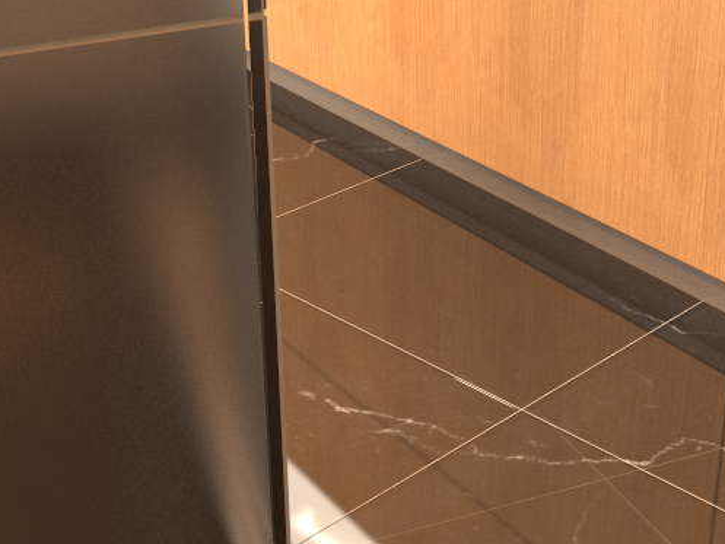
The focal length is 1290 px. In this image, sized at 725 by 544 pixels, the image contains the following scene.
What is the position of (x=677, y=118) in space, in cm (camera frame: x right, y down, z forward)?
(25, -12, 105)

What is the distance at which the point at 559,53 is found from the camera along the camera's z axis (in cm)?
114

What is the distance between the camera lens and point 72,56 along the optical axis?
61.2 inches

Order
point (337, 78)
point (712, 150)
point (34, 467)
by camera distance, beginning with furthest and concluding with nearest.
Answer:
1. point (34, 467)
2. point (337, 78)
3. point (712, 150)

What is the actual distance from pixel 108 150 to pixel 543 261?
0.64m

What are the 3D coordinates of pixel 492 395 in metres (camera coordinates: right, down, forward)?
(0.13, 0.13, 1.38)

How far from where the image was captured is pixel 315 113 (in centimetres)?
153

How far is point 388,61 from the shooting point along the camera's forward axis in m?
1.37

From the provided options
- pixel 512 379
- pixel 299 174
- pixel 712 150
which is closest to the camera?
pixel 712 150

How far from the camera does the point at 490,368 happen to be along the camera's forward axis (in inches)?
53.7

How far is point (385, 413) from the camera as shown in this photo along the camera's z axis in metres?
1.58

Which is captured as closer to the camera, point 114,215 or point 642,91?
point 642,91

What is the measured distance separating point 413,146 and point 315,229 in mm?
270

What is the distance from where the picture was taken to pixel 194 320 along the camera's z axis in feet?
5.85

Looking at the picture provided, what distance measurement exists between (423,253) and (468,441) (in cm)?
21

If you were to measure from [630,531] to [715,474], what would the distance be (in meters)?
0.14

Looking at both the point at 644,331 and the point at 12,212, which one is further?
the point at 12,212

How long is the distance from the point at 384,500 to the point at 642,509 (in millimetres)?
487

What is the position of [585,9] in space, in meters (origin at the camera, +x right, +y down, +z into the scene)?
(0.19, -0.22, 1.10)

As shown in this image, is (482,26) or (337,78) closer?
(482,26)

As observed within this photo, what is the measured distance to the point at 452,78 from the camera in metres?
1.28

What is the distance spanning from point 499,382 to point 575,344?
143 mm

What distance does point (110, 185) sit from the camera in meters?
1.65
